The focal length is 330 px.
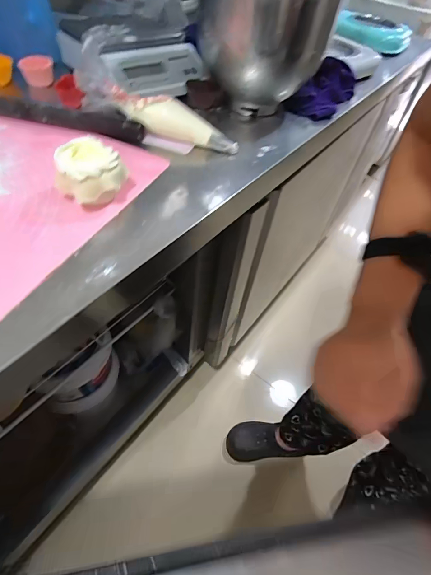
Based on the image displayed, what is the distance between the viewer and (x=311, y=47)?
526 mm

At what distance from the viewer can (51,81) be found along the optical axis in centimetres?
60.2

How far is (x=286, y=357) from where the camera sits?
1.292 meters

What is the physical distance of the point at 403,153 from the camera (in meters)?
0.351

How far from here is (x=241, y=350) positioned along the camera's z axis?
123.5cm

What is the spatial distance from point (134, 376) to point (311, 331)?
0.787m

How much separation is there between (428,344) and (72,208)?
547 mm

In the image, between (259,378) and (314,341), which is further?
(314,341)

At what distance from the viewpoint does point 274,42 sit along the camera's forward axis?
1.855ft

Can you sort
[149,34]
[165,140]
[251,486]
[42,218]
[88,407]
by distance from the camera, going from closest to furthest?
[42,218] < [165,140] < [149,34] < [88,407] < [251,486]

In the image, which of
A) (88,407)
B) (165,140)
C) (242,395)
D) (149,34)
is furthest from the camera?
(242,395)

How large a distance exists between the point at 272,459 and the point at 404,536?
31.59 inches

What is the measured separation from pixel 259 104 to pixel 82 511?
110.6cm

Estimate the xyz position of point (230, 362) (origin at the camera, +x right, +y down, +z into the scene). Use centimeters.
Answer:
(5.6, 28.5, 120.7)

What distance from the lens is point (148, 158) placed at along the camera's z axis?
0.477 meters

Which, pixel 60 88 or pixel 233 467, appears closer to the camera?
pixel 60 88

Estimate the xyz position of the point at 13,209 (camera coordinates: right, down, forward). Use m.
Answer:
(-0.236, -0.089, 0.377)

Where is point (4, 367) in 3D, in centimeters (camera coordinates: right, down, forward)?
(-17.4, 6.7, 26.2)

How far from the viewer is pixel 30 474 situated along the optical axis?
0.612 meters

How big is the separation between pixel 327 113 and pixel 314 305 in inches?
34.79

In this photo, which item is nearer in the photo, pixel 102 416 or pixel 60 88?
pixel 60 88

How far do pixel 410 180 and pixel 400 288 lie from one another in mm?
113

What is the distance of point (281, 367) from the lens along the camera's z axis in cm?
125.6
